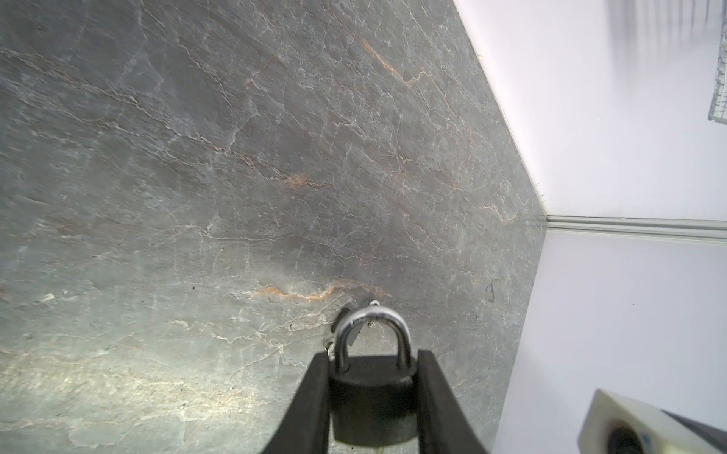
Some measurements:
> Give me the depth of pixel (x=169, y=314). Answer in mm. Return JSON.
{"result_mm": 189}
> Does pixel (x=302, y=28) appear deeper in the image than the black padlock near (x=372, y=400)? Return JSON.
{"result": true}
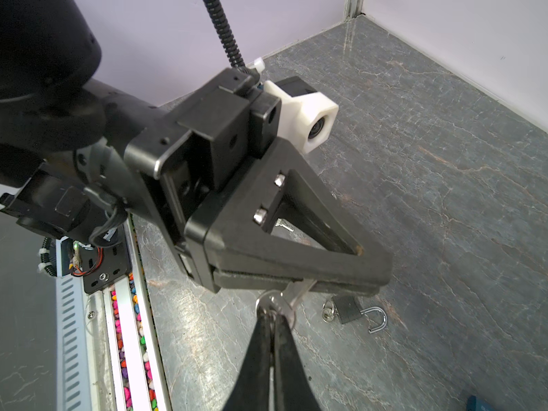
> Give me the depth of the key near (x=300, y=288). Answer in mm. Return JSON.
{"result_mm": 103}
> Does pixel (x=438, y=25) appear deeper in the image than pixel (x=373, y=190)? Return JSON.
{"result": true}
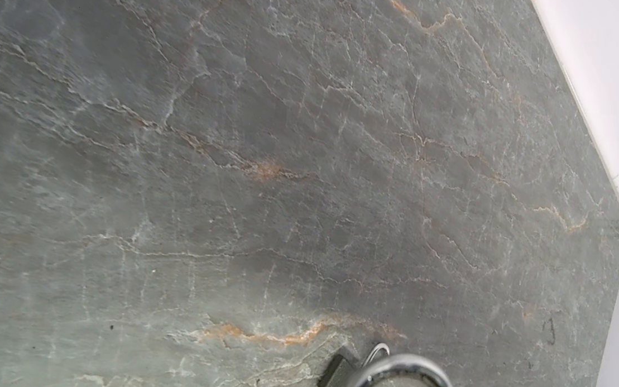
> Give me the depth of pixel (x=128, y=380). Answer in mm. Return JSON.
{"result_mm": 223}
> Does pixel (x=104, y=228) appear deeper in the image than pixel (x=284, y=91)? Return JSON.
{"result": false}
